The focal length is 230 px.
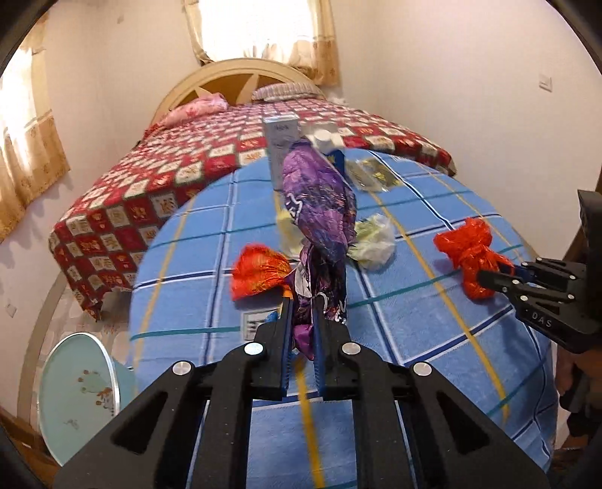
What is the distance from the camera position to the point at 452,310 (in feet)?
0.62

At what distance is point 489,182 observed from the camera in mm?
1120

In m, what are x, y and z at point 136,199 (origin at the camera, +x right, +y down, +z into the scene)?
(-0.502, -0.145, 0.566)

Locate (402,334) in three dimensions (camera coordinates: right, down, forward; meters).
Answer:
(0.089, 0.077, 0.182)

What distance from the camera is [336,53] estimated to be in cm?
182.2

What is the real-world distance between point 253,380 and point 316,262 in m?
0.08

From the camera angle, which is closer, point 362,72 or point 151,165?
point 151,165

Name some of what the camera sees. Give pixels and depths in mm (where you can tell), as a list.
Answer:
- red bag (467, 255): 193 mm
- red-orange wrapper (260, 271): 227 mm
- blue checked tablecloth (414, 339): 176 mm
- pale blue bin (79, 391)
- bed (188, 161): 639 mm
- purple snack wrapper (320, 210): 140 mm

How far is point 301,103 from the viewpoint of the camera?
1.56 meters

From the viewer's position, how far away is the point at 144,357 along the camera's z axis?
0.546ft

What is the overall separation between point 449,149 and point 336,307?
6.215ft

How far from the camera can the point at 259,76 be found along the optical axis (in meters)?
1.88

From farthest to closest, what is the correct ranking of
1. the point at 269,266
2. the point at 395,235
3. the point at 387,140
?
the point at 387,140 > the point at 395,235 > the point at 269,266

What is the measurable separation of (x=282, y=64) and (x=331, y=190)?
2.52 m

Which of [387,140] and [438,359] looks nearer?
[438,359]

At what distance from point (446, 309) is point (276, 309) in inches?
6.70

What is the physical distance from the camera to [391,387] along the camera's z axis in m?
0.06

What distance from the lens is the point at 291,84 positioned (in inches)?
70.94
